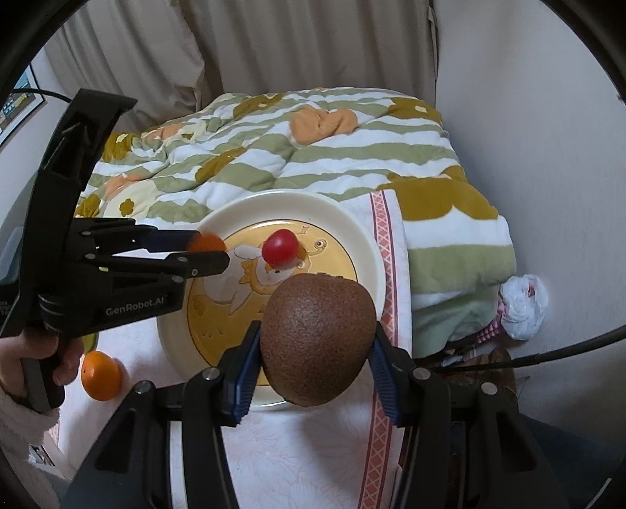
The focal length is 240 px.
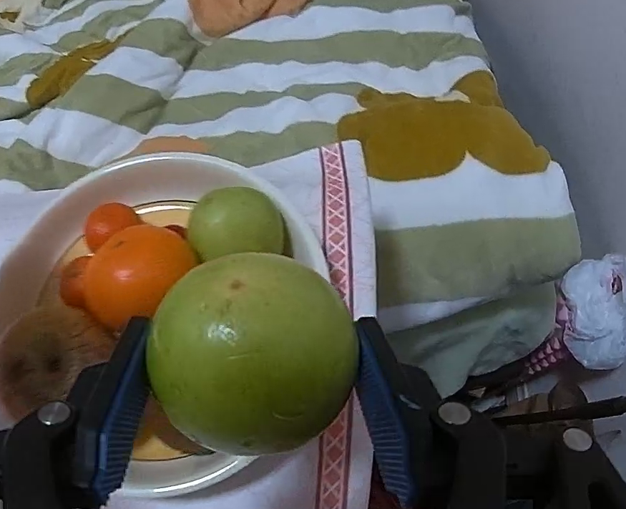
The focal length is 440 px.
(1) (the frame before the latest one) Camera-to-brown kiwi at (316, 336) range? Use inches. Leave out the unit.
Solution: 3.5
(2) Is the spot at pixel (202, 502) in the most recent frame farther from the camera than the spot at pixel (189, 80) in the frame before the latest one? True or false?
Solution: False
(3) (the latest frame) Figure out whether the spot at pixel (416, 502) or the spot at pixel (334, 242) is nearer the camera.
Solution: spot at pixel (416, 502)
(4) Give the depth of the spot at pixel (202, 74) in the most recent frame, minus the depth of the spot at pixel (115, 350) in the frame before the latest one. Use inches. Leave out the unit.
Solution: 16.8
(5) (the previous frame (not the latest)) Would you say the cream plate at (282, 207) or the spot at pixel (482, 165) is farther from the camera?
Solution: spot at pixel (482, 165)
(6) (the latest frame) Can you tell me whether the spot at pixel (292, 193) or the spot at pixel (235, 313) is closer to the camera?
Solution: spot at pixel (235, 313)
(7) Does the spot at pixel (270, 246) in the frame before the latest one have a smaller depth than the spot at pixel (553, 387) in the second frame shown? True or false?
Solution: True
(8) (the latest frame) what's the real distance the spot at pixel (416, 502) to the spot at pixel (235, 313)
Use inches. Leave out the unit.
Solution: 2.1
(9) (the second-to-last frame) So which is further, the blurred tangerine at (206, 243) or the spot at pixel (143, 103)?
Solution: spot at pixel (143, 103)
